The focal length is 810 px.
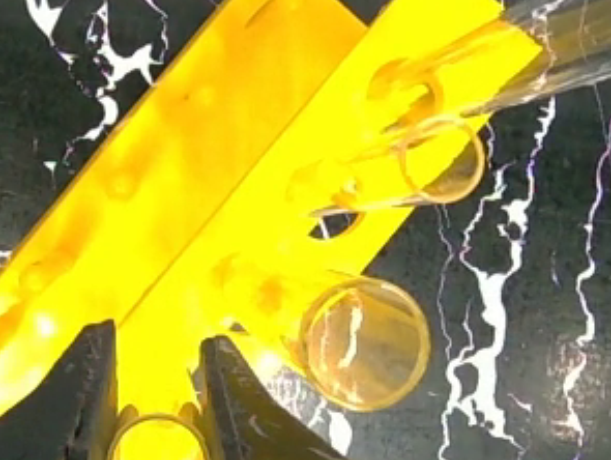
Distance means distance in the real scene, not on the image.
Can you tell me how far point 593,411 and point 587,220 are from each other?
7.4 centimetres

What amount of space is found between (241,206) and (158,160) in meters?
0.078

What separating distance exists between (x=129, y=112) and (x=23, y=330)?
84mm

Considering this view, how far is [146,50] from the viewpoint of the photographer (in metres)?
0.286

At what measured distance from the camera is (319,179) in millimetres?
202

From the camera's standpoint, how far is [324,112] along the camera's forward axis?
8.25 inches

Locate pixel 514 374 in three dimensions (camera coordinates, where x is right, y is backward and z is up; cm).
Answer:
(7.8, -32.2, -5.5)

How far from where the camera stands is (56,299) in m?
0.267

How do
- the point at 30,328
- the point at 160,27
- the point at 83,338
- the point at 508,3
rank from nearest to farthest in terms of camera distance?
the point at 83,338
the point at 30,328
the point at 160,27
the point at 508,3

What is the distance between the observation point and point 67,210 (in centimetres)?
27.0

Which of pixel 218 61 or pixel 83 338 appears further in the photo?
pixel 218 61

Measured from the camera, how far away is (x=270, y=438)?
9.4 centimetres

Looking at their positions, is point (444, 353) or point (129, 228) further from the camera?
point (444, 353)

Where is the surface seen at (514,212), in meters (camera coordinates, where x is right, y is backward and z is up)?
(0.077, -0.319, 0.006)

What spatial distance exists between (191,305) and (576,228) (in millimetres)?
180

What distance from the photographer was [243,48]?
27.7 cm

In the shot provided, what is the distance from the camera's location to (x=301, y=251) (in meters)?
0.206

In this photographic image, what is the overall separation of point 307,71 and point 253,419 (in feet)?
0.644

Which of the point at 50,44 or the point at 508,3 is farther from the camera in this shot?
the point at 508,3

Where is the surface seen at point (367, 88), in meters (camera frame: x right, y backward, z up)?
(0.015, -0.212, 0.036)

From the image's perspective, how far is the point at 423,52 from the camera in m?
0.213

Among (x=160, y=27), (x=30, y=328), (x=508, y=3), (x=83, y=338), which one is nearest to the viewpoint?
(x=83, y=338)

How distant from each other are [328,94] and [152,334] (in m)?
0.075
